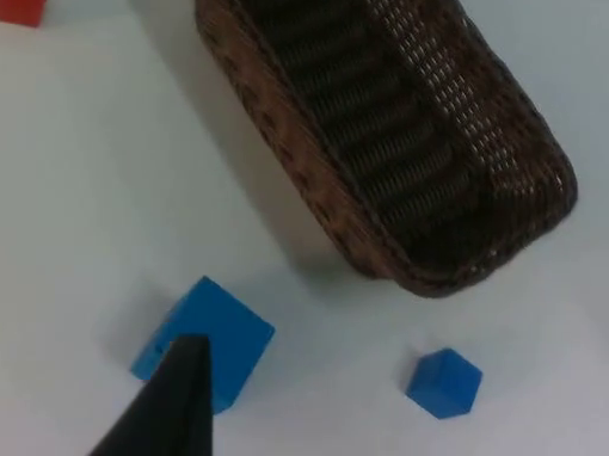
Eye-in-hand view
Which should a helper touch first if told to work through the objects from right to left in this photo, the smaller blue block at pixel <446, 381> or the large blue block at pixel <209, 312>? the smaller blue block
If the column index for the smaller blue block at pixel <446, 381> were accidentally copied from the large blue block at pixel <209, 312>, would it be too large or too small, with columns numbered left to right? too small
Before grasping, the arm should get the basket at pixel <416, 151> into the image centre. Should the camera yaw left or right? right
